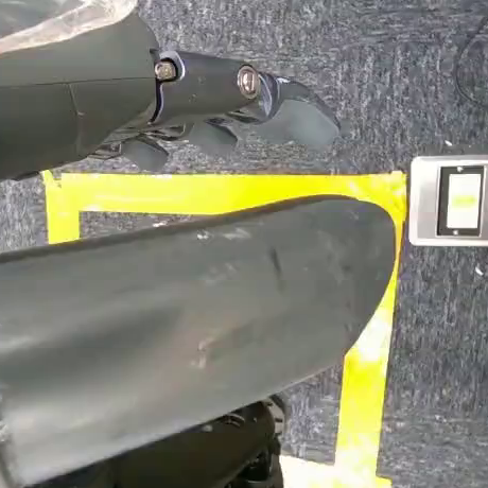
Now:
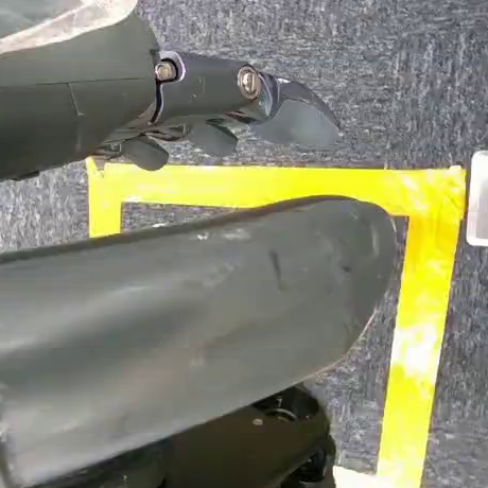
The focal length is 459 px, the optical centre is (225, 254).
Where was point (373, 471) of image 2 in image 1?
[332, 461]
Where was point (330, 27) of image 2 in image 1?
[276, 39]
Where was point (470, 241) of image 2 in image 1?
[412, 241]
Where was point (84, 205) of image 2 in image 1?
[42, 215]
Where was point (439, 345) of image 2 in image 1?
[388, 339]
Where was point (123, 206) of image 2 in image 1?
[82, 215]
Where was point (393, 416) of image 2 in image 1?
[348, 408]
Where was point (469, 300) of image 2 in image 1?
[413, 296]
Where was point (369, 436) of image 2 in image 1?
[327, 428]
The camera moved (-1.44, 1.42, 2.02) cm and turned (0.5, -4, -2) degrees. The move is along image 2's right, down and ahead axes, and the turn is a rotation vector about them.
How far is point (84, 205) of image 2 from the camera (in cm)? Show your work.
In image 1: (42, 215)
Lens distortion: small
Without the rotation = (42, 215) rotated by (-0.5, 4, 2) degrees = (80, 214)
Shift in y = 214 - 205 = 9 px, too small to triangulate
Estimated depth ≈ 78.8 cm
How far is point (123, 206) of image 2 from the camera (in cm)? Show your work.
In image 1: (82, 215)
Lens distortion: small
Without the rotation = (82, 215) rotated by (-0.5, 4, 2) degrees = (118, 215)
Shift in y = 215 - 206 = 9 px, too small to triangulate
Estimated depth ≈ 74.6 cm
